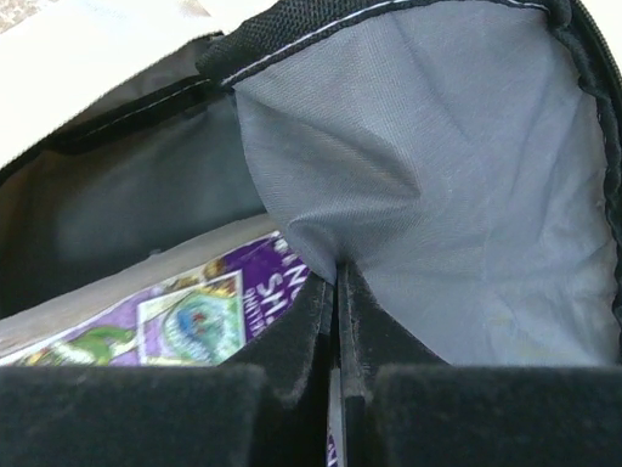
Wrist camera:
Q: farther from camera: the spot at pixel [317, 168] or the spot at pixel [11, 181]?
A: the spot at pixel [11, 181]
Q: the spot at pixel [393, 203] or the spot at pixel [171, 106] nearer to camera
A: the spot at pixel [393, 203]
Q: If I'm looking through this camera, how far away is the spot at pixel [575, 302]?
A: 237 millimeters
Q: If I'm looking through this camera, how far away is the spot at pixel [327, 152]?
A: 144 millimeters
